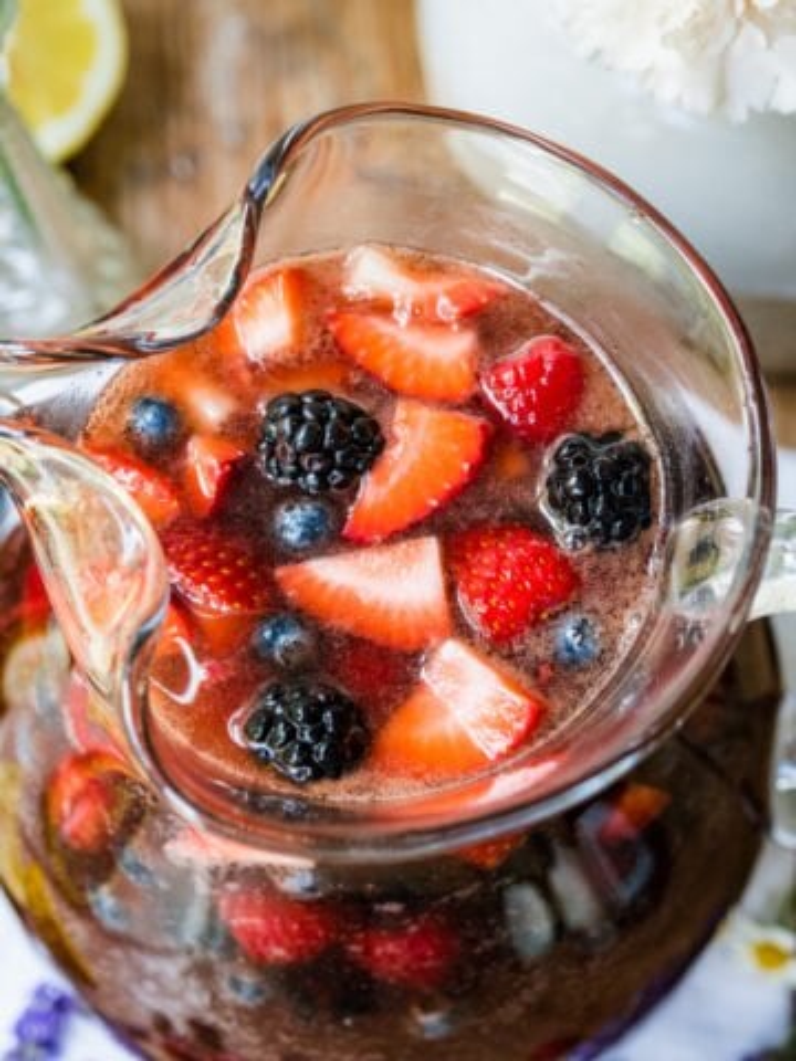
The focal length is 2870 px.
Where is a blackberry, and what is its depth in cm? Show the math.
Pixel: (317, 440)
Opposite edges: (262, 438), (383, 445)
Size in the image = sqrt((383 - 262)**2 + (445 - 438)**2) = 121 px
True size ~ 2.4 cm
Distance = focal length * true size / size in the image = 2870 * 2.4 / 121 = 56.9 cm
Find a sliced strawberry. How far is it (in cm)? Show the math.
Pixel: (376, 593)
Opposite edges: (277, 580), (445, 600)
Size in the image = sqrt((445 - 277)**2 + (600 - 580)**2) = 169 px
True size ~ 3.3 cm
Distance = focal length * true size / size in the image = 2870 * 3.3 / 169 = 56.0 cm
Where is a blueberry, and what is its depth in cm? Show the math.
Pixel: (284, 642)
Opposite edges: (255, 631), (315, 655)
Size in the image = sqrt((315 - 255)**2 + (655 - 631)**2) = 65 px
True size ~ 1.2 cm
Distance = focal length * true size / size in the image = 2870 * 1.2 / 65 = 53.0 cm
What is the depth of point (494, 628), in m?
0.56
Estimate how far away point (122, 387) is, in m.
0.59
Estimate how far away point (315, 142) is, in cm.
58.1
